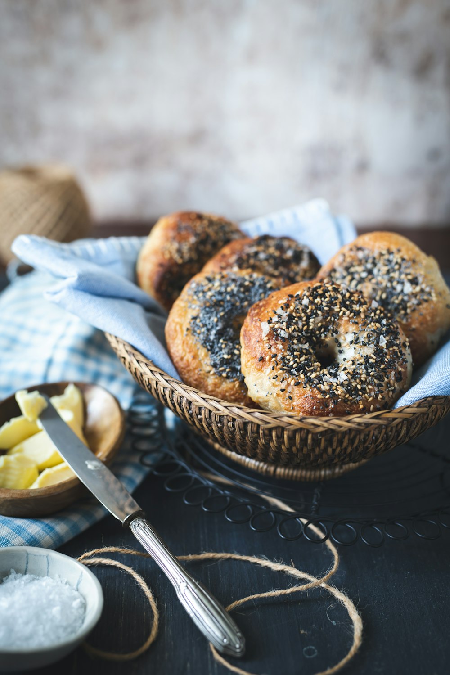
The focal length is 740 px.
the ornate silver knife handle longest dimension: 8.3 centimeters
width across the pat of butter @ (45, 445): 2.7 centimeters
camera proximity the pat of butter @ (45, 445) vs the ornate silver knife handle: the ornate silver knife handle
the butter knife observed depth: 38.4 centimeters
